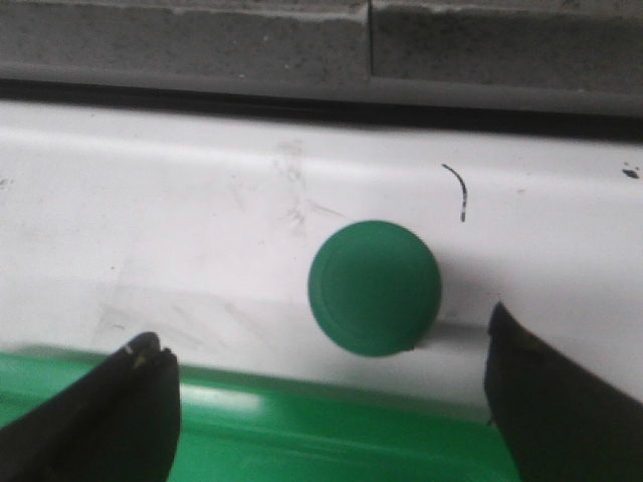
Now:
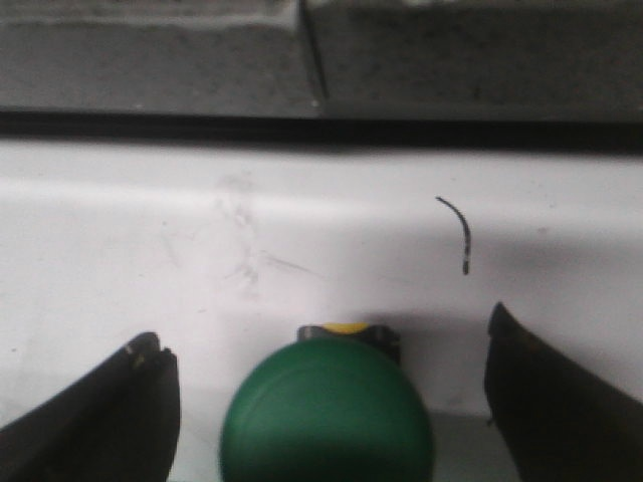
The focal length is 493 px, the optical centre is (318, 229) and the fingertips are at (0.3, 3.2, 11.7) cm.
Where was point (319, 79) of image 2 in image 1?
[370, 60]
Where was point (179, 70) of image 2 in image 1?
[281, 49]
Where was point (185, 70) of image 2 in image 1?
[286, 49]
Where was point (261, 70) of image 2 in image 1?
[337, 50]
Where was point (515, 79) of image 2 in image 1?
[497, 66]
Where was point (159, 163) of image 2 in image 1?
[230, 130]
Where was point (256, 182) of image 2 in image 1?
[304, 148]
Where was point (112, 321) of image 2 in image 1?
[191, 248]
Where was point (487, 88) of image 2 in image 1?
[478, 72]
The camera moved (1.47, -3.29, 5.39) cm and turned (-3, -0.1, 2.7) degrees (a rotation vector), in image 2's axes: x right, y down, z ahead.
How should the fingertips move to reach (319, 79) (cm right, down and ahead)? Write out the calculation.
Same point in image 1: (370, 60)
Lens distortion: small
Without the rotation = (370, 60) rotated by (3, 0.1, -2.7) degrees = (363, 28)
Disparity in y = 28 - 79 = -51 px
Pixels from centre = 28 - 229 = -201 px
Depth = (focal length × move down - pixels from centre × move ahead) / disparity = (493 × (-3.29) - (-201) × 5.39) / (-51) = (-1621.97 - (-1083.39)) / (-51) = -538.58 / (-51) = 10.6 cm
Right of the camera = (x - centre x) × depth / focal length = (319 - 318) × 10.6 / 493 = 0.0 cm
Down from the camera = (y - centre y) × depth / focal length = (79 - 229) × 10.6 / 493 = -3.2 cm
Offset = (right, down, depth) - fingertips = (0.0, -3.2, 10.6) - (0.3, 3.2, 11.7) = (-0.3, -6.4, -1.1) cm
Would closing now pinch that exact spot? no
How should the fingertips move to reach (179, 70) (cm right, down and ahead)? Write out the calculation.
Same point in image 1: (281, 49)
Lens distortion: small
Without the rotation = (281, 49) rotated by (3, 0.1, -2.7) degrees = (272, 21)
Disparity in x = 272 - 179 = 93 px
Pixels from centre = 272 - 318 = -46 px
Depth = (focal length × move right - pixels from centre × move ahead) / disparity = (493 × 1.47 - (-46) × 5.39) / 93 = (724.71 - (-247.94)) / 93 = 972.65 / 93 = 10.5 cm
Right of the camera = (x - centre x) × depth / focal length = (179 - 318) × 10.5 / 493 = -3.0 cm
Down from the camera = (y - centre y) × depth / focal length = (70 - 229) × 10.5 / 493 = -3.4 cm
Offset = (right, down, depth) - fingertips = (-3.0, -3.4, 10.5) - (0.3, 3.2, 11.7) = (-3.3, -6.6, -1.2) cm
Would closing now pinch that exact spot? no
